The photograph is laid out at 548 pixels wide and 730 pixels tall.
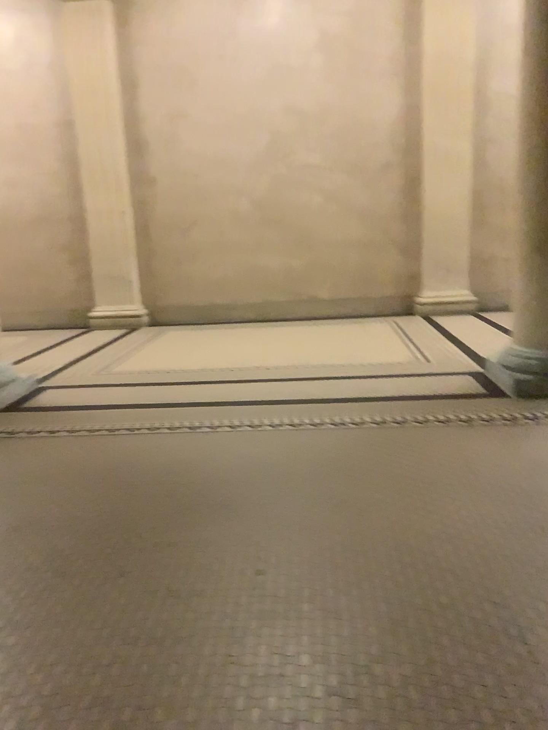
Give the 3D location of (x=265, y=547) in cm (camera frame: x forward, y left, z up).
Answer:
(224, 3, -70)

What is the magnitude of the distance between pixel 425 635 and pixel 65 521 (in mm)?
1515

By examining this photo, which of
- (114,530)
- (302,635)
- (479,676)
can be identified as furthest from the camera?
(114,530)

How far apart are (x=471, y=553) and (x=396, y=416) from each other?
5.42 ft

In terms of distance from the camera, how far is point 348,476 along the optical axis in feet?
9.45

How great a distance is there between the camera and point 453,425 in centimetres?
357

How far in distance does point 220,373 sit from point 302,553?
9.00 ft

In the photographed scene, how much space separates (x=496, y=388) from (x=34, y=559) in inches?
126

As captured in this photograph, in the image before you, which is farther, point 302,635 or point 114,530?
point 114,530

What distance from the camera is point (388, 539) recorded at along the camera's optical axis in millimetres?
2266

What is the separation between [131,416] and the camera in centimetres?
394

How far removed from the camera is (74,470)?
307cm

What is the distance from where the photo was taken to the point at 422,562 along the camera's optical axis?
210 centimetres

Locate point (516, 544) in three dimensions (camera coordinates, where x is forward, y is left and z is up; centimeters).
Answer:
(221, -89, -68)

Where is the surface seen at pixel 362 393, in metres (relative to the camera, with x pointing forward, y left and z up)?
(4.31, -0.64, -0.26)

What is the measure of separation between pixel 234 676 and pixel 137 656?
29 cm

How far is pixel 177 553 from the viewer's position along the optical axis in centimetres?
222

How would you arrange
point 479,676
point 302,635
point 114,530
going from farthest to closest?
point 114,530
point 302,635
point 479,676

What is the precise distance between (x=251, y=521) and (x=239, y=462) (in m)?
0.68

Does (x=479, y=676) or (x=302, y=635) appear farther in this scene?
(x=302, y=635)

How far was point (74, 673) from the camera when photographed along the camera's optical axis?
1622 mm

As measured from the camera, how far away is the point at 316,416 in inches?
151
